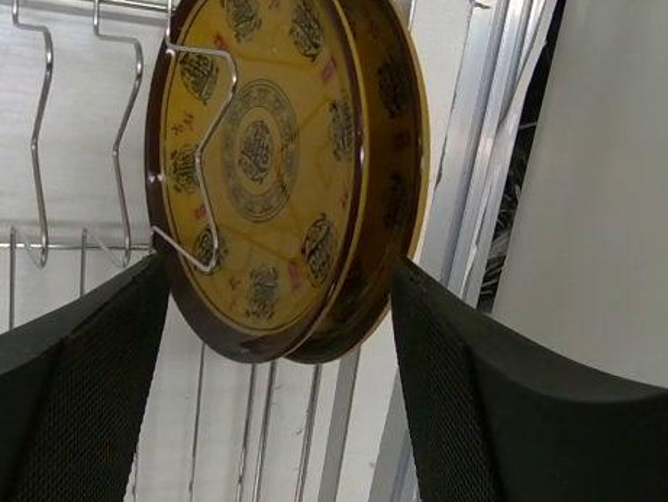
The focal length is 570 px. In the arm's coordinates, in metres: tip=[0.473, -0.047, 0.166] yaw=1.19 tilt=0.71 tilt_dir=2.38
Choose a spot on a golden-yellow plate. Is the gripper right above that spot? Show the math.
Golden-yellow plate: at (273, 153)
Spot straight below the gripper: (217, 190)
Gap right in the image: about 0.017 m
Gap up in the image: about 0.020 m
Image right, in the arm's axes = (cos(yaw), sin(yaw)) = (cos(1.19), sin(1.19)) = (0.372, 0.928)
Image up, in the arm's axes = (-sin(yaw), cos(yaw)) = (-0.928, 0.372)
Move = gap right * image right + gap up * image up = 0.017 * (0.372, 0.928) + 0.020 * (-0.928, 0.372) = (-0.012, 0.023) m
Target = tip + move = (0.473, -0.047) + (-0.012, 0.023) = (0.461, -0.024) m
Length of the move = sqrt((-0.012)^2 + 0.023^2) = 0.026 m
Lined up (within 0.02 m)? 0.026 >= 0.02, so no
